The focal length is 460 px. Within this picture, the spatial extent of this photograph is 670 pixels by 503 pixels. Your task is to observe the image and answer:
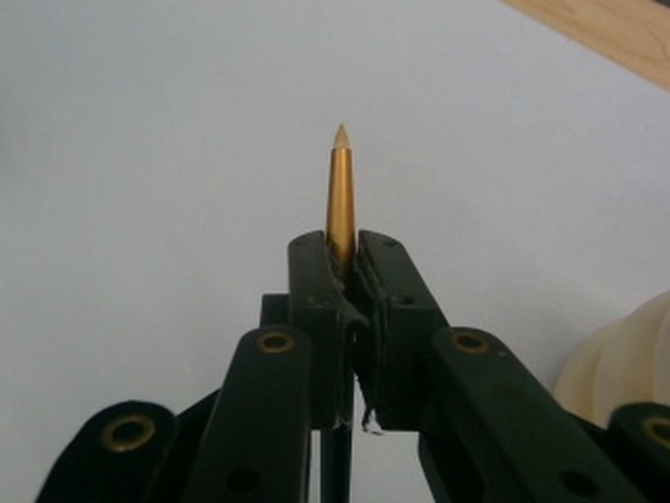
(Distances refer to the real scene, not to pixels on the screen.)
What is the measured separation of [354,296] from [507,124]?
20.6cm

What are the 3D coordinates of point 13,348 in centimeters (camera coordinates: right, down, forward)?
(-15.5, 4.7, 20.7)

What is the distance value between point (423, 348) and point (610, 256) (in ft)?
0.629

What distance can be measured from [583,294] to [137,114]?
0.865 feet

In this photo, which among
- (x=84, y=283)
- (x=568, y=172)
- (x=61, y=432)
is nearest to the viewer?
(x=61, y=432)

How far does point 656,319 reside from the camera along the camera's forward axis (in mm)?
144

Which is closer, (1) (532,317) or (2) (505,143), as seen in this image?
(1) (532,317)

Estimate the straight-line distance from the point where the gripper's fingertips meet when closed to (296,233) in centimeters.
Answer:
12.3

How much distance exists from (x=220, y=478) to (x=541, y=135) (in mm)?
265

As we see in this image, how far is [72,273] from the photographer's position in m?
0.224

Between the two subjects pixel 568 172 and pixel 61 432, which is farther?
pixel 568 172

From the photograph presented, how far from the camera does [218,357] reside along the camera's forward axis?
0.205 m

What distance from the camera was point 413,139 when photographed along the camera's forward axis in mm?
261

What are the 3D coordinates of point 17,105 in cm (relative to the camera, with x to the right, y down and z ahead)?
(-20.4, -9.4, 27.5)

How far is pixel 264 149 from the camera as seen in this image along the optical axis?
258mm

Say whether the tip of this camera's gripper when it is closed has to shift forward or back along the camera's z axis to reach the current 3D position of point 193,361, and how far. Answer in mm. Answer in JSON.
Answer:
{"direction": "forward", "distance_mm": 92}

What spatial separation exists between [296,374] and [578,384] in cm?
14.7

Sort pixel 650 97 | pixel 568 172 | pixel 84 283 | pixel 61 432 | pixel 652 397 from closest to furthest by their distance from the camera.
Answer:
1. pixel 652 397
2. pixel 61 432
3. pixel 84 283
4. pixel 568 172
5. pixel 650 97

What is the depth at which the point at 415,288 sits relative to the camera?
0.087 m

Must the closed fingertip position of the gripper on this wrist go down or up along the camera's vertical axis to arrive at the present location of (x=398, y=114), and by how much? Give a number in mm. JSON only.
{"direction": "up", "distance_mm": 87}

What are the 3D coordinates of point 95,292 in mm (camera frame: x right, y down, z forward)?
(-121, 21, 220)

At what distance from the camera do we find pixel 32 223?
0.237 metres

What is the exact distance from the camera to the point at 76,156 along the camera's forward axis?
257 millimetres

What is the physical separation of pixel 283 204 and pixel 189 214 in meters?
0.051

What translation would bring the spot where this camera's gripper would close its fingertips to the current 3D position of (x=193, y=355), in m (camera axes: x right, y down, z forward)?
(-0.065, 0.042, 0.093)

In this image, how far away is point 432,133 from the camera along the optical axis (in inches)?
10.37
